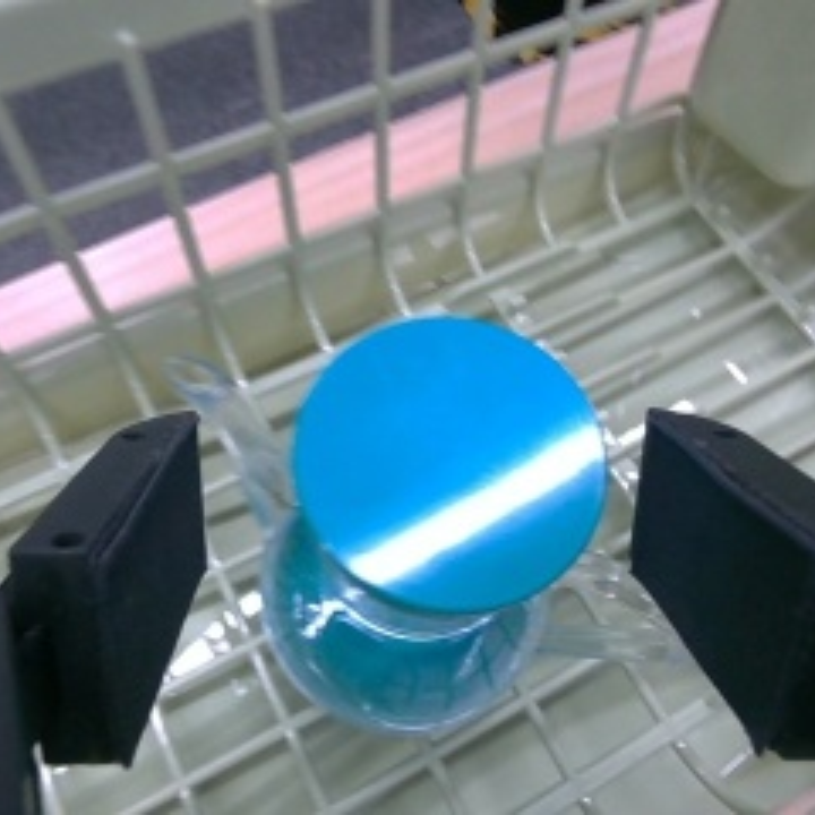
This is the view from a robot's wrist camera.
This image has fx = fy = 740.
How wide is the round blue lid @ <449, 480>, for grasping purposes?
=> 42mm
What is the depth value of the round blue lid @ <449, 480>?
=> 98mm
